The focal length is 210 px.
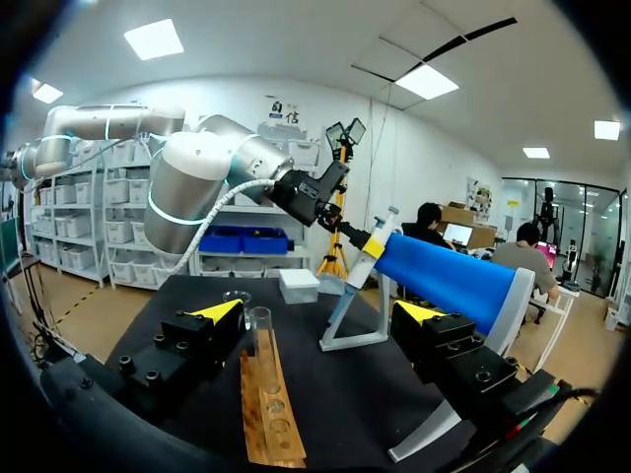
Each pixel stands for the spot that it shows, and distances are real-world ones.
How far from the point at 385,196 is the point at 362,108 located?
129.8 centimetres

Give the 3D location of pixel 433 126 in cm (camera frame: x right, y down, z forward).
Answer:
(198.5, -181.4, 292.5)

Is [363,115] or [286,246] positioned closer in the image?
[286,246]

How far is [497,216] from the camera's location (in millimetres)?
4010

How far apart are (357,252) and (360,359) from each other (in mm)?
2437

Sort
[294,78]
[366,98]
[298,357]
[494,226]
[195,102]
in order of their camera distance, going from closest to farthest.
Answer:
[298,357] < [195,102] < [294,78] < [366,98] < [494,226]

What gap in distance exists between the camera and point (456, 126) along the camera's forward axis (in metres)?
2.721

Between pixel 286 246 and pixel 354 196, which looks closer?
pixel 286 246

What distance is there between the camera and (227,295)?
438 mm

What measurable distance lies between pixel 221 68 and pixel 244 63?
313mm

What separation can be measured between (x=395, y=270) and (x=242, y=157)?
28.3 centimetres

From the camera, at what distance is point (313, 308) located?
573 mm

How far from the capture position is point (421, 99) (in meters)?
2.210

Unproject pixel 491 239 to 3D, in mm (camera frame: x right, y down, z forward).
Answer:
(2875, 163, 2611)

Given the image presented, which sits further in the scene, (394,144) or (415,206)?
(415,206)

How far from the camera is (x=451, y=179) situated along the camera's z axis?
3.200m

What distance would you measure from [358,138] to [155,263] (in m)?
2.421

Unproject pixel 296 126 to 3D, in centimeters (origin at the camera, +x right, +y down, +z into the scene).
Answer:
(-28.7, -126.2, 230.6)

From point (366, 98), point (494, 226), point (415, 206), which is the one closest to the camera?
point (366, 98)

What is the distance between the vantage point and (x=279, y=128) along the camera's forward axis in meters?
2.251

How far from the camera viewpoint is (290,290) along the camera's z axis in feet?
1.928

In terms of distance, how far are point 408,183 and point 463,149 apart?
6.102 feet

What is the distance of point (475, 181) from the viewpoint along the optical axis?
3453mm
